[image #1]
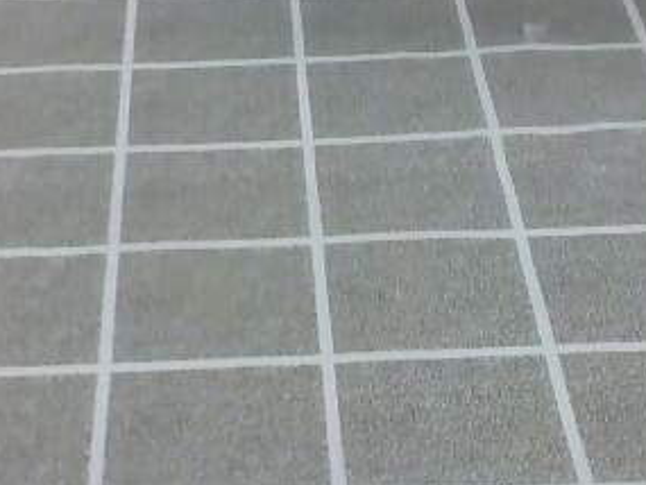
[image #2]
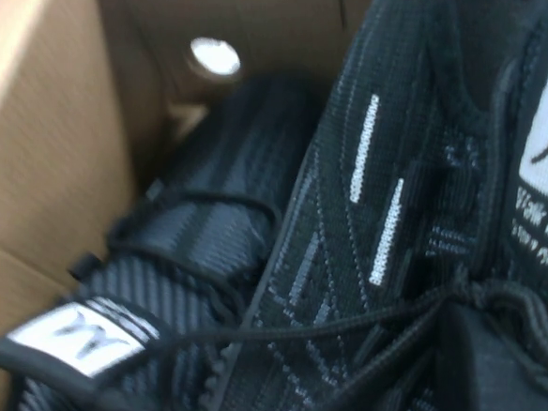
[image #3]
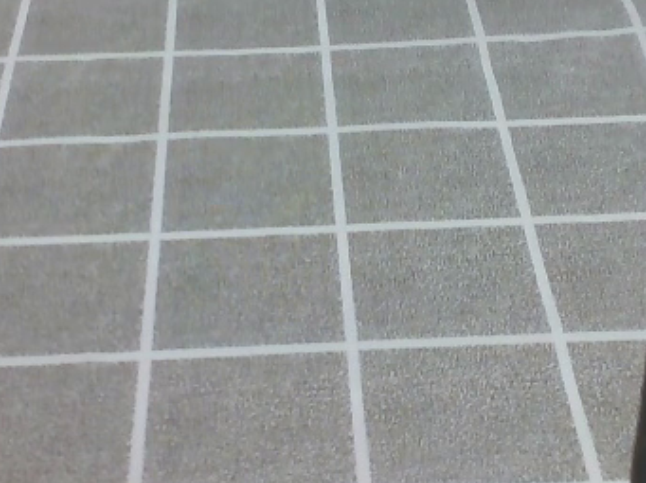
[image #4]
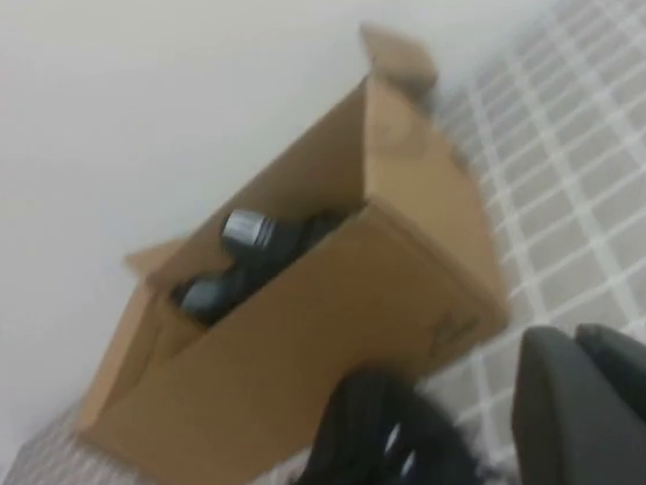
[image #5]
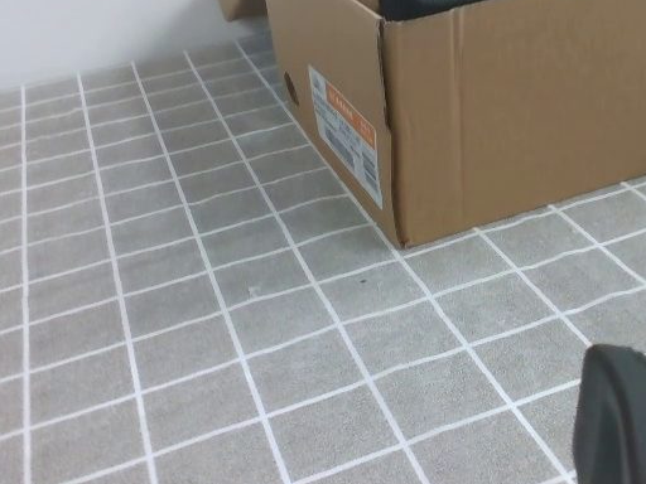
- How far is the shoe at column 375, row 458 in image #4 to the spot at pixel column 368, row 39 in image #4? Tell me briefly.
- Around 16.1 inches.
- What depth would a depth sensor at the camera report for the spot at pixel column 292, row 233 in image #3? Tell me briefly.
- Around 11.8 inches.
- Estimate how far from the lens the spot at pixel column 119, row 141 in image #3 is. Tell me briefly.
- Maybe 12.8 inches.
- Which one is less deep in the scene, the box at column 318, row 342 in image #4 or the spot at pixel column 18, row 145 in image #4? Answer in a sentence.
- The closer one is the box at column 318, row 342 in image #4.
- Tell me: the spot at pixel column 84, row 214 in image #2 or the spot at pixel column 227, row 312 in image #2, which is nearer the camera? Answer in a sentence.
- It looks like the spot at pixel column 227, row 312 in image #2 is nearer.
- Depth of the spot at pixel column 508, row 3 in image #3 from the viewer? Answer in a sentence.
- The camera is 14.7 inches from the spot at pixel column 508, row 3 in image #3.
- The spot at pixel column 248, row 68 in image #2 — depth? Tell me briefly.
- Looks like 11.8 inches.
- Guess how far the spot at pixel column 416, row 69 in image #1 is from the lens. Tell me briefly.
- 15.2 inches.
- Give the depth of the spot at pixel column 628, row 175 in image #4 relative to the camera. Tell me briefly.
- Roughly 18.4 inches from the viewpoint.
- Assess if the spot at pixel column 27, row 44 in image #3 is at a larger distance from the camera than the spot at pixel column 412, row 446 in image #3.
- Yes
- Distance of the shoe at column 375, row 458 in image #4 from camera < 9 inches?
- No
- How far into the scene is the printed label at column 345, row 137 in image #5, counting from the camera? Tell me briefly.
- Depth: 17.7 inches.
